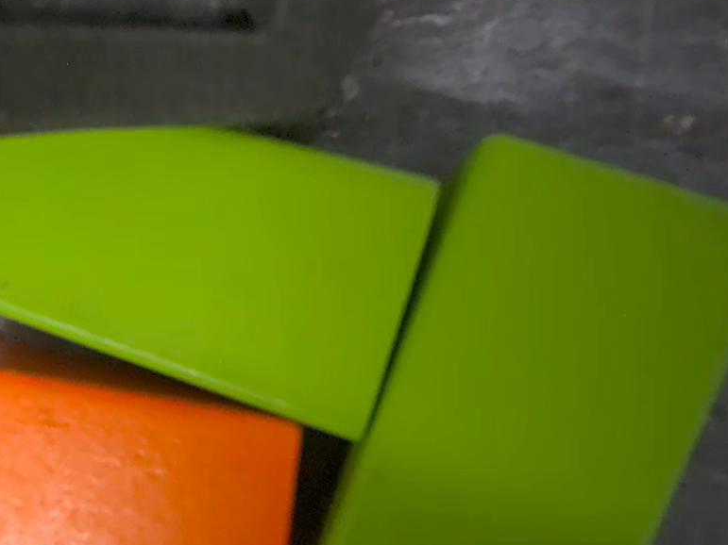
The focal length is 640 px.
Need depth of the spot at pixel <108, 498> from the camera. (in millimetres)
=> 74 millimetres
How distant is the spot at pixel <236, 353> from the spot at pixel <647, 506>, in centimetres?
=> 5 centimetres
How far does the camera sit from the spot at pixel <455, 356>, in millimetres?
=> 79 millimetres
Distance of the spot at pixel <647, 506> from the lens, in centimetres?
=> 8 centimetres
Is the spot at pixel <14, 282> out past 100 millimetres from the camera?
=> no
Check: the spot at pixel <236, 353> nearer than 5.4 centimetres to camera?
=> no
